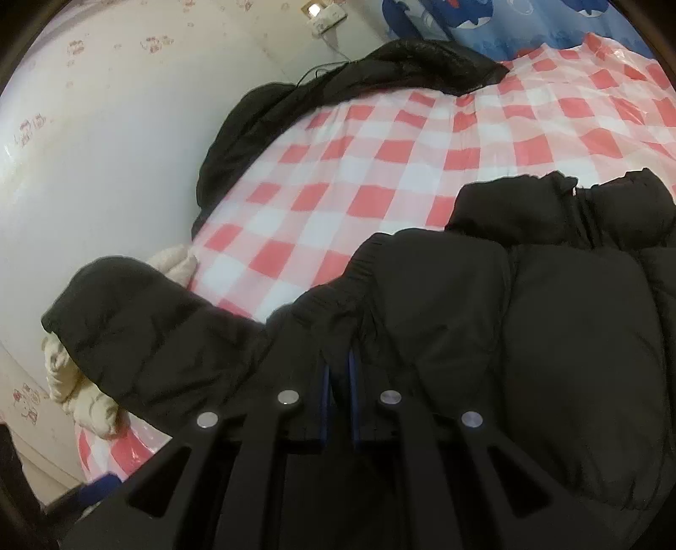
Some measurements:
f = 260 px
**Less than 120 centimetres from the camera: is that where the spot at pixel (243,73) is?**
yes

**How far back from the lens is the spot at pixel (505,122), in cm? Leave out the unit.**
28.7

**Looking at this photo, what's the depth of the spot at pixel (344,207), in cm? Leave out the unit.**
34.8

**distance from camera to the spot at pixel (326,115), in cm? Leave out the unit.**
49.0

